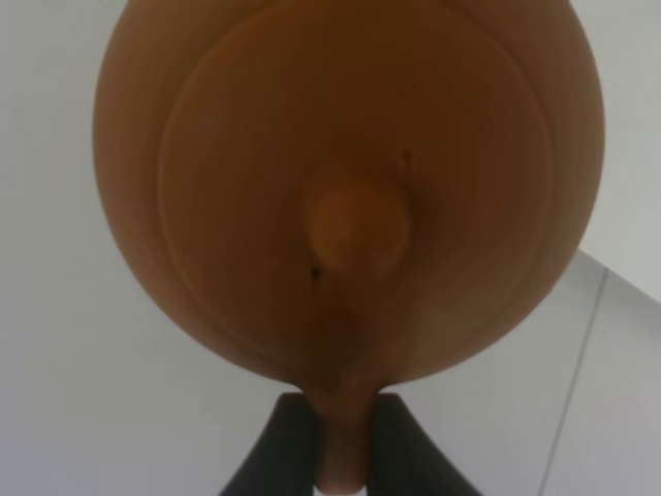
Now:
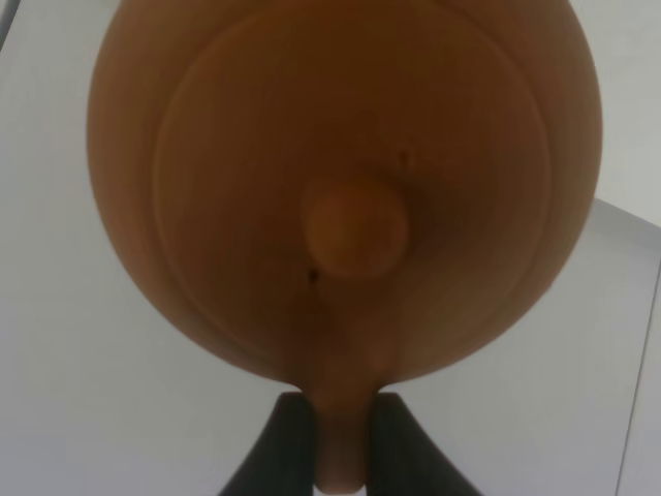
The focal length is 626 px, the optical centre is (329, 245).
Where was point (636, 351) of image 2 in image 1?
[564, 381]
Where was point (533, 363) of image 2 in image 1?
[463, 380]
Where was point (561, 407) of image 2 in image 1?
[485, 429]
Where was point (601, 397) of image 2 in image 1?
[525, 423]
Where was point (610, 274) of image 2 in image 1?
[548, 301]
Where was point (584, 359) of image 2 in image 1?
[513, 382]
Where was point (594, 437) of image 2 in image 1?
[513, 462]
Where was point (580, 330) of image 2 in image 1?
[513, 353]
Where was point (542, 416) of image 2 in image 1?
[465, 436]
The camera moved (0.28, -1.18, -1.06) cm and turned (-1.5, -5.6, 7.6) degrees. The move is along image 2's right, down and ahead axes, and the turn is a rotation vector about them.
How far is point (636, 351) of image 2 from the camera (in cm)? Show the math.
Match in image 1: (564, 381)
Lens distortion: small
Without the rotation = (564, 381) rotated by (1.5, 5.6, -7.6) degrees = (651, 332)
Shift in y = 332 - 351 = -19 px
Pixels from centre = 332 - 245 = 87 px
Depth = (focal length * move down - pixels from centre * move ahead) / shift = (626 * (-1.18) - 87 * (-1.06)) / (-19) = (-738.68 - (-92.22)) / (-19) = -646.46 / (-19) = 34.0 cm
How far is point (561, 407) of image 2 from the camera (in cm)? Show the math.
Match in image 1: (485, 429)
Lens distortion: small
Without the rotation = (485, 429) rotated by (1.5, 5.6, -7.6) degrees = (573, 390)
Shift in y = 390 - 407 = -17 px
Pixels from centre = 390 - 245 = 145 px
Depth = (focal length * move down - pixels from centre * move ahead) / shift = (626 * (-1.18) - 145 * (-1.06)) / (-17) = (-738.68 - (-153.7)) / (-17) = -584.98 / (-17) = 34.4 cm
